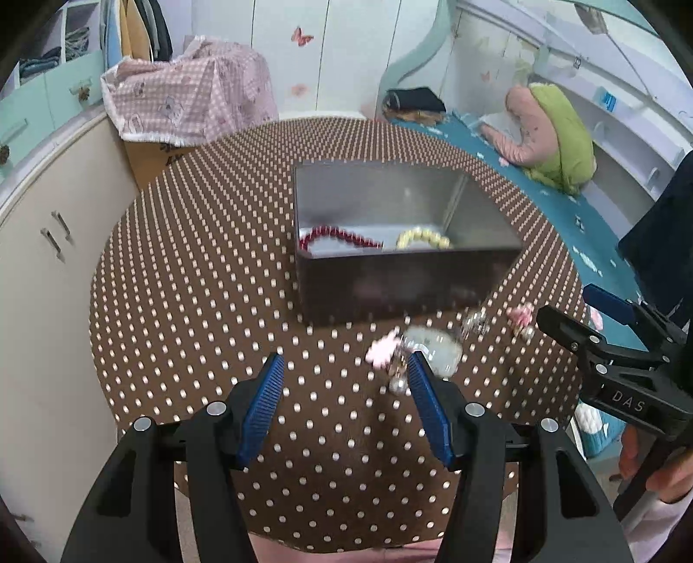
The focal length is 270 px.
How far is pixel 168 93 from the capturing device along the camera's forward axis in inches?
21.78

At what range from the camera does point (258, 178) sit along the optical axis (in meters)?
0.281

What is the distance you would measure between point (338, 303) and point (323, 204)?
0.094 m

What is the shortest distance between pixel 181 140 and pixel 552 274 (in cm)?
102.9

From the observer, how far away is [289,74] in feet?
3.802

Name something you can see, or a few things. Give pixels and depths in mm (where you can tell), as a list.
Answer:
- carton (144,160): 737 mm
- round polka-dot table (195,281): 189 mm
- pink earring (522,318): 183 mm
- yellow bead bracelet (423,238)
- dark open box (403,281): 152 mm
- red bead bracelet (341,237)

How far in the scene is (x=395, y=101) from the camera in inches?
47.87

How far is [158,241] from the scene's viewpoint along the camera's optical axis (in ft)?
0.691

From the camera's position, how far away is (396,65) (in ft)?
3.906

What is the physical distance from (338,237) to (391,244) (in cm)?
4.7

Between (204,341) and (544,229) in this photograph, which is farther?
(544,229)

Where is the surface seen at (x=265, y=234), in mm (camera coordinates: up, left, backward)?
(49, 72, -225)

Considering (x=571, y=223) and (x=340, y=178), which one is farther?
(x=571, y=223)

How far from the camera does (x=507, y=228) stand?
6.30 inches

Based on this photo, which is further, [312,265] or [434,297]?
[434,297]

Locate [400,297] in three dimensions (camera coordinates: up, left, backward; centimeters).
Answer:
(-0.4, -3.3, -16.6)

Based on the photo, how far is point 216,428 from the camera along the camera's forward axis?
2.50 inches

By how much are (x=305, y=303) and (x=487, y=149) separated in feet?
5.162
